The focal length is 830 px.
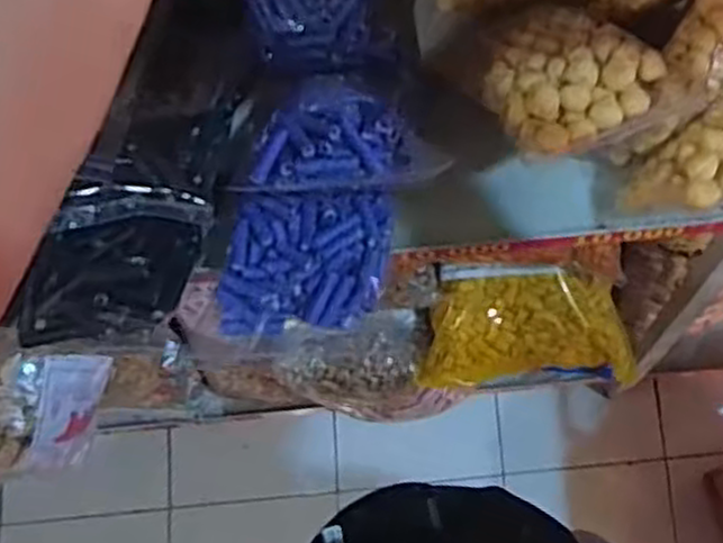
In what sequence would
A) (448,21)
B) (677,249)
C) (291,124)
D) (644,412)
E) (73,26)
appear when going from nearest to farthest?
(73,26) < (291,124) < (448,21) < (677,249) < (644,412)

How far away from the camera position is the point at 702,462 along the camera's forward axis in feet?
4.414

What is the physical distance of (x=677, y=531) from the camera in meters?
1.358

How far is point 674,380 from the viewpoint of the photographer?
1380 millimetres

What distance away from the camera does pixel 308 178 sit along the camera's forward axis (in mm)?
587

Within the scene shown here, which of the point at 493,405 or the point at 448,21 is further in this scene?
the point at 493,405

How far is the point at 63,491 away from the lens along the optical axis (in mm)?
1525

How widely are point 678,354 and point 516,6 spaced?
2.621ft

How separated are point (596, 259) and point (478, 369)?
7.61 inches

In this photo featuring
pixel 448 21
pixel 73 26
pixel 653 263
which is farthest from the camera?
pixel 653 263

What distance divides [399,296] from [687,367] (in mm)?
633

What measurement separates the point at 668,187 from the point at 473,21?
0.237 meters

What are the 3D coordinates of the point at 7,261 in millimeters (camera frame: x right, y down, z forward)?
(-113, -2, 305)

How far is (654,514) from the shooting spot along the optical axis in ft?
4.542

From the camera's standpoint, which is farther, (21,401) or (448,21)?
(21,401)

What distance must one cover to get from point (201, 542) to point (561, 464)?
2.118ft

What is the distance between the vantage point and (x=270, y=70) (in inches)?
28.63

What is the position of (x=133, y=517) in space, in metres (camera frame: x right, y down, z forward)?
(-0.384, 0.431, 1.525)

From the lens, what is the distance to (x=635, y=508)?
1401 millimetres

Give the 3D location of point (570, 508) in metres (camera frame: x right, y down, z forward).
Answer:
(0.376, 0.429, 1.435)

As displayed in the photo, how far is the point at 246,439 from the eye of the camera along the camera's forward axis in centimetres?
154.0

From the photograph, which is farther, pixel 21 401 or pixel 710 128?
pixel 21 401

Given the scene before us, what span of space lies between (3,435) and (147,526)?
585mm
